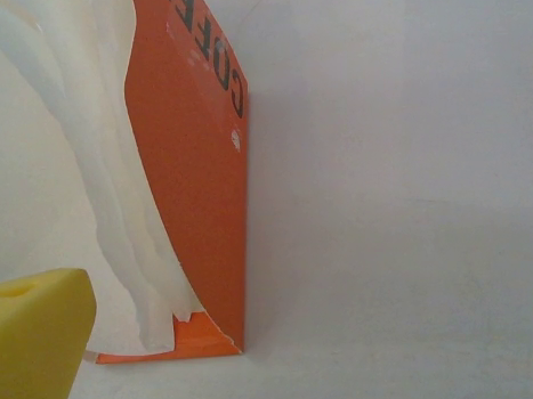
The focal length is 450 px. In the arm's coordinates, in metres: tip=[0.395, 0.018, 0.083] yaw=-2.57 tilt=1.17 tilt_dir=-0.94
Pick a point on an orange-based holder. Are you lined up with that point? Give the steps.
Orange-based holder: pixel (187, 102)
Going straight down, the gripper lands at: (342, 372)
Gap right in the picture ≈ -0.043 m
Gap up in the picture ≈ 0.067 m
Picture right, in the arm's axes = (cos(yaw), sin(yaw)) = (cos(-2.57), sin(-2.57)) = (-0.841, -0.541)
Picture up, in the arm's axes = (-sin(yaw), cos(yaw)) = (0.541, -0.841)
Move = gap right × picture right + gap up × picture up = -0.043 × (-0.841, -0.541) + 0.067 × (0.541, -0.841) = (0.072, -0.033) m
Goal = tip + move = (0.395, 0.018) + (0.072, -0.033) = (0.467, -0.015) m
Distance to move = √(0.072² + (-0.033)²) = 0.079 m
Lined up (within 0.02 m)? 0.079 ≥ 0.02, so no
